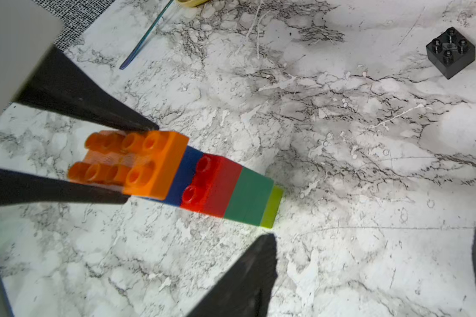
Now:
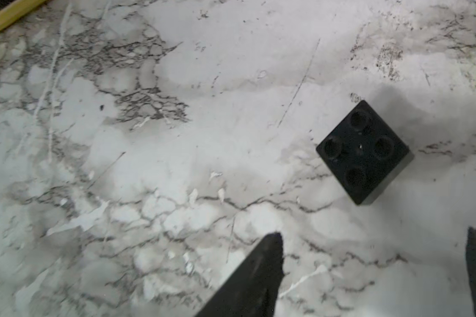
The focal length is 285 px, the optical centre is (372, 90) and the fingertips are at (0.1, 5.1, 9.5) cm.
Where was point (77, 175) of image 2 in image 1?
[276, 64]
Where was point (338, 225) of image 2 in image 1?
[430, 88]
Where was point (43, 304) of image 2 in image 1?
[258, 119]
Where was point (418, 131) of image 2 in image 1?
out of view
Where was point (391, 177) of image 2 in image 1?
[463, 61]
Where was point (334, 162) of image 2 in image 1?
[435, 49]
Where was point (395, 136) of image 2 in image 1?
[469, 41]
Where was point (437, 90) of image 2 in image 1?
out of view
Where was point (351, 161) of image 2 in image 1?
[445, 47]
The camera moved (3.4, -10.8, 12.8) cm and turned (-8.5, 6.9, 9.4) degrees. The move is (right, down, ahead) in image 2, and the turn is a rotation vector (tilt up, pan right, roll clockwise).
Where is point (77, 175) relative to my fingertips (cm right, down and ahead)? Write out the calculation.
Same point in image 1: (276, 64)
Lens distortion: small
With the camera's turn undone = (276, 64) rotated by (8.5, -6.9, -9.4) degrees = (227, 39)
Parallax in x = 227 - 77 = 150 px
Pixels from centre = 227 - 372 = -145 px
Depth = (focal length * move right - pixels from centre * move ahead) / parallax = (285 * 3.4 - (-145) * 12.8) / 150 = (969 - (-1856)) / 150 = 2825 / 150 = 18.8 cm
Right of the camera: about -19.5 cm
Down from the camera: about 5.3 cm
Offset = (right, down, depth) - fingertips = (-19.5, 5.3, 18.8) - (0.1, 5.1, 9.5) = (-19.6, 0.2, 9.3) cm
Would closing now pinch that exact spot? no
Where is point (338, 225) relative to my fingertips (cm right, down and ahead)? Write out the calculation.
Same point in image 1: (430, 88)
Lens distortion: small
With the camera's turn undone = (430, 88) rotated by (8.5, -6.9, -9.4) degrees = (391, 39)
Parallax in y = 39 - 225 = -186 px
Pixels from centre = 39 - 90 = -51 px
Depth = (focal length * move down - pixels from centre * move ahead) / parallax = (285 * (-10.8) - (-51) * 12.8) / (-186) = (-3078 - (-652.8)) / (-186) = -2425.2 / (-186) = 13.0 cm
Right of the camera: about -1.6 cm
Down from the camera: about 5.8 cm
Offset = (right, down, depth) - fingertips = (-1.6, 5.8, 13.0) - (0.1, 5.1, 9.5) = (-1.7, 0.7, 3.5) cm
Would closing now pinch that exact spot? no
